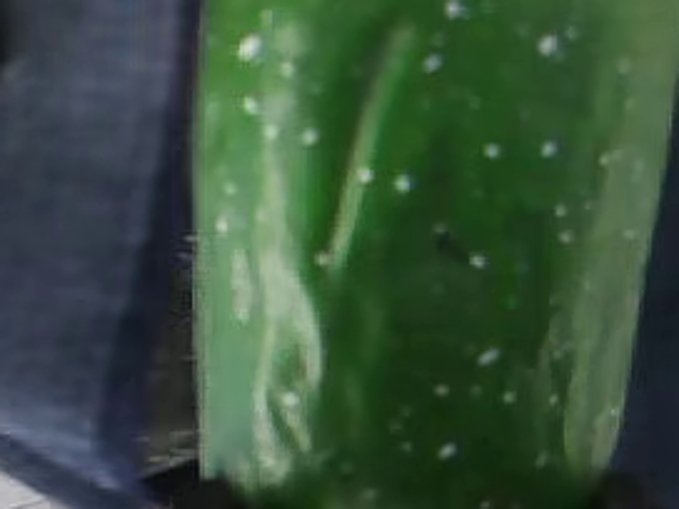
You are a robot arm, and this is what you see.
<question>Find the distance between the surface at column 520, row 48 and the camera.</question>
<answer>Its depth is about 93mm.</answer>
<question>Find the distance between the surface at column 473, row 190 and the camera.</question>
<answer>Its depth is about 96mm.</answer>
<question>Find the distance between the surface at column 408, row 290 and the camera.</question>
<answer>Its depth is about 98mm.</answer>
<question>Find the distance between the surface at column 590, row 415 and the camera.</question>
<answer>Its depth is about 106mm.</answer>
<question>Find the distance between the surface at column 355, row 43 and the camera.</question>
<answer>Its depth is about 94mm.</answer>
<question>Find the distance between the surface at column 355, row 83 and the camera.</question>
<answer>Its depth is about 95mm.</answer>
